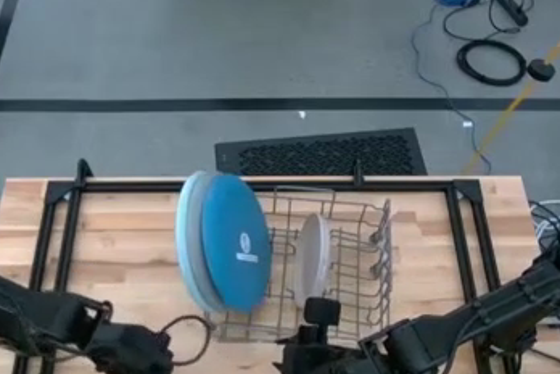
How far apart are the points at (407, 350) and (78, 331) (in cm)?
45.6
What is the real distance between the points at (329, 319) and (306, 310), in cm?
3.6
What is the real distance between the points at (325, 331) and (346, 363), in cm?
13.0
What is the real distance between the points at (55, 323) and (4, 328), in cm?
21.8
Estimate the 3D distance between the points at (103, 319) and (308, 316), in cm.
29.9
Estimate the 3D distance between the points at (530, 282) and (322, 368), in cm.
27.4
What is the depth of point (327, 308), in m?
0.751
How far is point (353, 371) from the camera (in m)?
0.603
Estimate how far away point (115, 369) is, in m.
0.794
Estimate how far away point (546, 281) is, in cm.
62.0
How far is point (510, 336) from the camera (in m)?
0.882
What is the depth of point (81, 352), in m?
0.727
